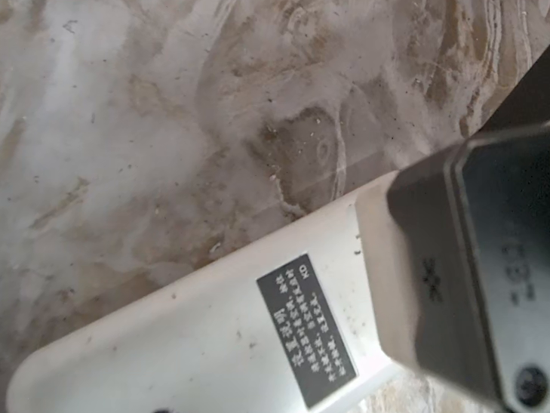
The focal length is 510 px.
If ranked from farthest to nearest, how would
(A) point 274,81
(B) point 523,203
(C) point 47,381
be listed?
(A) point 274,81
(C) point 47,381
(B) point 523,203

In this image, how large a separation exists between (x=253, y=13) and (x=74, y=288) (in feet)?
0.336

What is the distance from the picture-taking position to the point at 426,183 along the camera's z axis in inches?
2.85

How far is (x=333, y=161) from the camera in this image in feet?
0.604

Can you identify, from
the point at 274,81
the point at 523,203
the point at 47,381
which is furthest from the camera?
the point at 274,81

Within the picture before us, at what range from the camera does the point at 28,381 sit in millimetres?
135

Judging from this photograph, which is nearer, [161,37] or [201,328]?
[201,328]

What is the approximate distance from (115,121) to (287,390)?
91 mm

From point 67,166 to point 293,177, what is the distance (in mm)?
70

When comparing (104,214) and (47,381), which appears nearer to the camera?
(47,381)

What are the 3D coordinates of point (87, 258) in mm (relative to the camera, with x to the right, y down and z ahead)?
(-53, 13, 157)

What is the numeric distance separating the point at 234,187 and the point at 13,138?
6.5 centimetres

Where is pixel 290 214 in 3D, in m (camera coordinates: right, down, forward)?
(0.006, 0.002, 0.177)

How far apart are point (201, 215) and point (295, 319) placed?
0.043m

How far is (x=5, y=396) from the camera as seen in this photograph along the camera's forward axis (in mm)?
147

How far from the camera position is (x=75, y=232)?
6.17 inches

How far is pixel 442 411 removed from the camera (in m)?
0.184

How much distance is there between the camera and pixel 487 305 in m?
0.066

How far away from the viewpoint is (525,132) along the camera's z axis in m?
0.071

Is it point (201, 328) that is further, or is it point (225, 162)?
point (225, 162)

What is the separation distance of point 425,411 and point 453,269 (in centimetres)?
13.0

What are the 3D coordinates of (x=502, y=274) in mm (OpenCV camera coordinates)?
(31, 9, 67)

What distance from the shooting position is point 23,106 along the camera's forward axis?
0.512 feet
